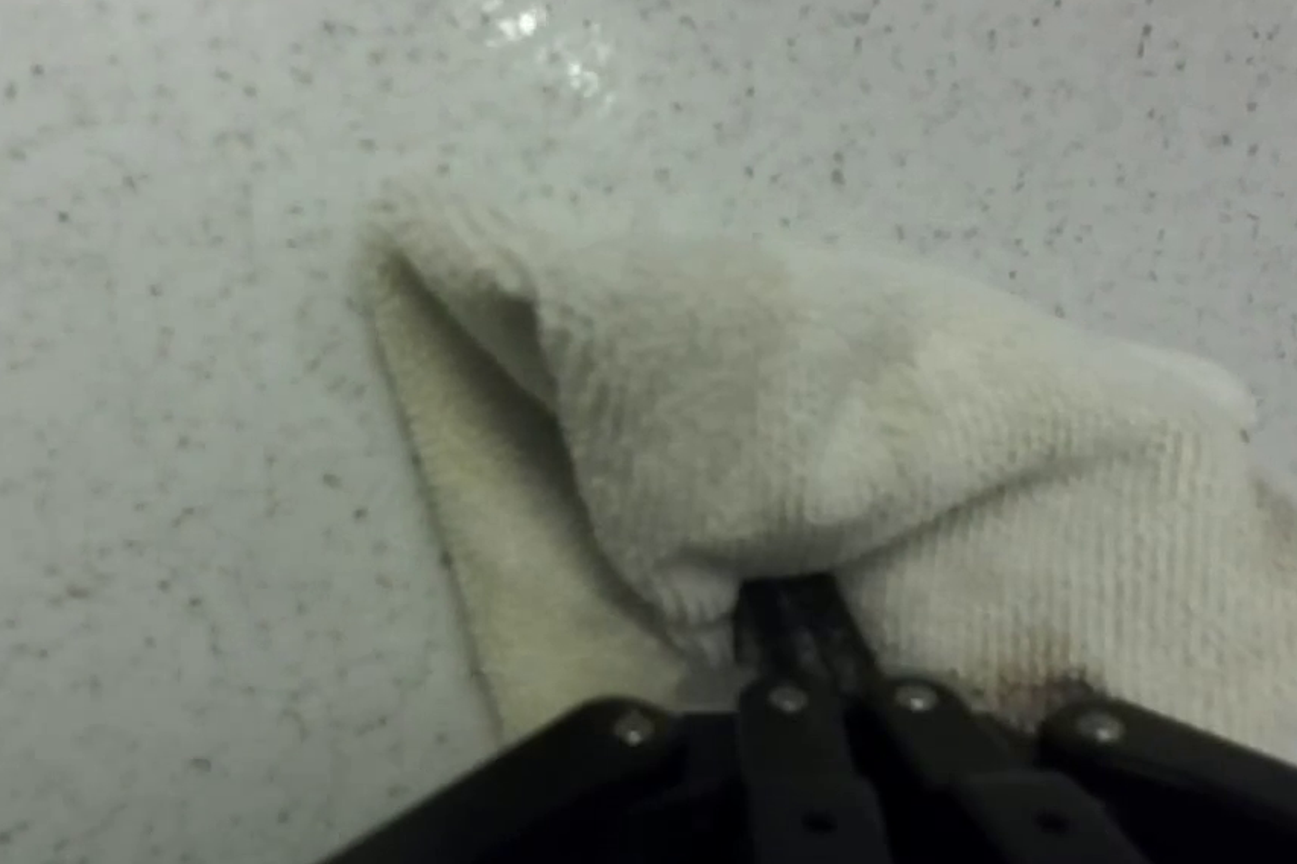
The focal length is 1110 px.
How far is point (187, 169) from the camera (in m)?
0.141
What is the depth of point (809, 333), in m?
0.143
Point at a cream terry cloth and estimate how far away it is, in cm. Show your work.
Pixel: (715, 409)
Edge pixels: (420, 460), (1258, 474)
Apparent size = √((1258 - 420)² + (474 - 460)²) = 838 px
Physical size ≈ 11.3 cm
Distance from the camera = focal length · physical size / apparent size = 1110 · 11.3 / 838 = 15.0 cm
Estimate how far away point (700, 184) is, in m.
0.164
